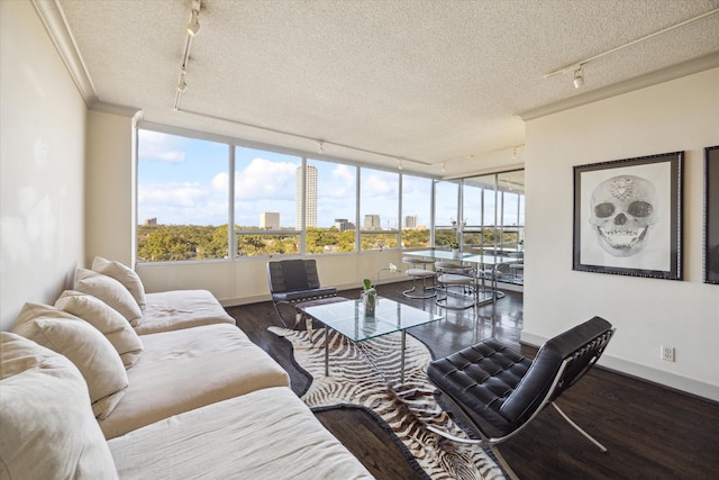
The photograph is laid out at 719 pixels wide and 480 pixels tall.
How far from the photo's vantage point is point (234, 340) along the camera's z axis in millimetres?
2146

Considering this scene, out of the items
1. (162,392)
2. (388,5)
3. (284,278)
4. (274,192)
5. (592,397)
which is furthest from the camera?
(274,192)

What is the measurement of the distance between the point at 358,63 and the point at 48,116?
7.60ft

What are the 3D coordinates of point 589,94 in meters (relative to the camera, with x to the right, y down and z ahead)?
(2.20, -1.38, 2.88)

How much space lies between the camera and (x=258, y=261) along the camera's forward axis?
199 inches

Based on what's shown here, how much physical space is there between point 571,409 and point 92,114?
539 centimetres

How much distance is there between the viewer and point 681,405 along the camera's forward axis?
7.38ft

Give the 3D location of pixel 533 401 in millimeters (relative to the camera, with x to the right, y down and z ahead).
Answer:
(855, 797, 1482)

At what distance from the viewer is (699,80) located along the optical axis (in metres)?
2.37

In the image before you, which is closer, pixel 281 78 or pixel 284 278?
pixel 281 78

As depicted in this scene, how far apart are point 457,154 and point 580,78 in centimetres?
316

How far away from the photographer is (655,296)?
2.56m

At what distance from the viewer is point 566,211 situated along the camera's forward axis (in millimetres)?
3090

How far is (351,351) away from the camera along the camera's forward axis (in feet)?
10.2

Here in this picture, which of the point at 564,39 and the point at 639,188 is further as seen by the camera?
the point at 639,188

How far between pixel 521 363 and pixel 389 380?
41.0 inches

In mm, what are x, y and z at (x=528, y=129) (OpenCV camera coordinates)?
(1913, -1246, 3404)

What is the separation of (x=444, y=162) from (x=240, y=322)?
487 cm

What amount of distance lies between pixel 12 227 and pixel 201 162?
3.23 metres

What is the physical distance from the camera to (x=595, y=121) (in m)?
2.89

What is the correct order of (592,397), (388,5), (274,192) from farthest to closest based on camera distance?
(274,192), (592,397), (388,5)

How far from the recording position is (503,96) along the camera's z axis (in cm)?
305
